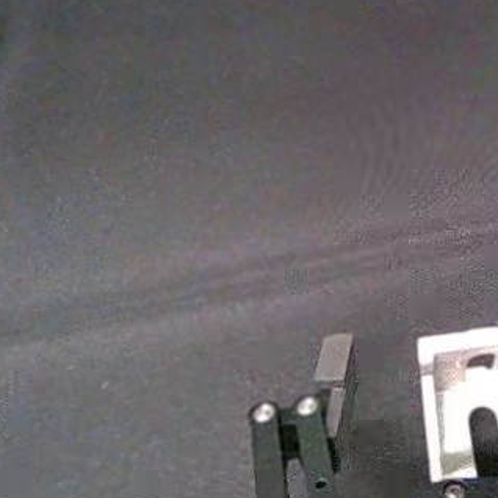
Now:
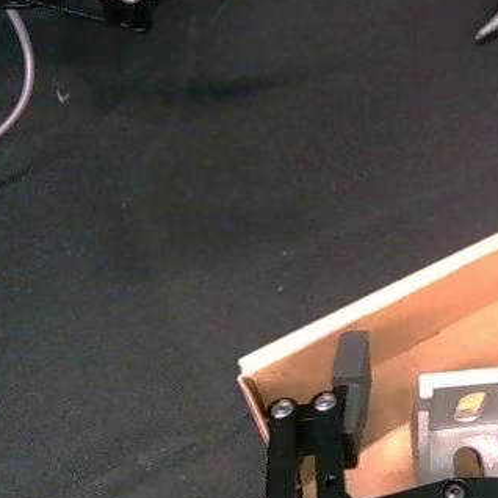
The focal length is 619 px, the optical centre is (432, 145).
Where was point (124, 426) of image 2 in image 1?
out of view
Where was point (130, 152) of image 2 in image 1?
out of view
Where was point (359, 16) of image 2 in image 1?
out of view
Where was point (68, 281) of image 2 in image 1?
out of view
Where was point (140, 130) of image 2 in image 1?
out of view
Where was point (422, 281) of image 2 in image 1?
out of view
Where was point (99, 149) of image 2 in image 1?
out of view
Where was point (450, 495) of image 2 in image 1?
on the gripper
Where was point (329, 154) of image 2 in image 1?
out of view
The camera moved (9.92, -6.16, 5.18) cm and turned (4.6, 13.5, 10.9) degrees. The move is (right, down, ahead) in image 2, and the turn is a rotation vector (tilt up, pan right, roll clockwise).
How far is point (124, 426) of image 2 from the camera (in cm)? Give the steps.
In image 1: out of view, so can't triangulate
Depth by eye ~ 19.6 cm
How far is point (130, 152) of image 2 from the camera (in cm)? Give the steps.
In image 1: out of view, so can't triangulate
Depth by eye ~ 27.1 cm
